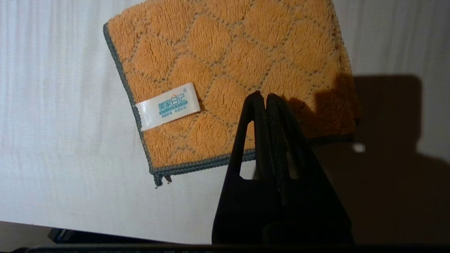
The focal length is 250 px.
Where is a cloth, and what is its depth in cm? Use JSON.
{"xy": [230, 56], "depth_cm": 18.0}
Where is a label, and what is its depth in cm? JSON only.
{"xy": [167, 106], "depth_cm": 19.0}
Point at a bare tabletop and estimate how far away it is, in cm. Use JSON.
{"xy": [52, 87], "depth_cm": 22.4}
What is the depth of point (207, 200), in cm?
20.8
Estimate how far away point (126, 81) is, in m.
0.195
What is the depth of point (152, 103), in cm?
19.4
